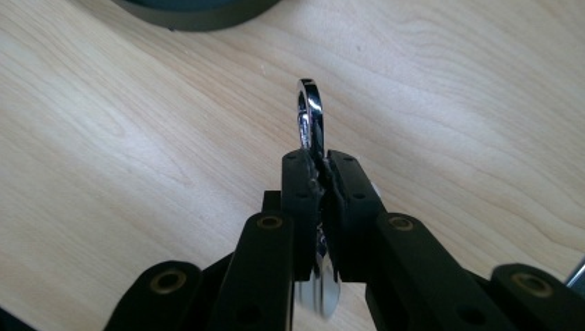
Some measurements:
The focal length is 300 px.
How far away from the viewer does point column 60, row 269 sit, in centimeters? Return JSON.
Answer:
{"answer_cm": 18.5}
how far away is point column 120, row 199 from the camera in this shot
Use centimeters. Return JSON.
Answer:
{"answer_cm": 18.2}
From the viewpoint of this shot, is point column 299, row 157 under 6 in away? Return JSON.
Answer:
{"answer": true}
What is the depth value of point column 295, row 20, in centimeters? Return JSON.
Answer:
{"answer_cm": 17.4}
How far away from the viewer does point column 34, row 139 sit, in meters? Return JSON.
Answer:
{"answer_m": 0.179}
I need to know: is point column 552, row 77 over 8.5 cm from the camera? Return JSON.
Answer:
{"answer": true}
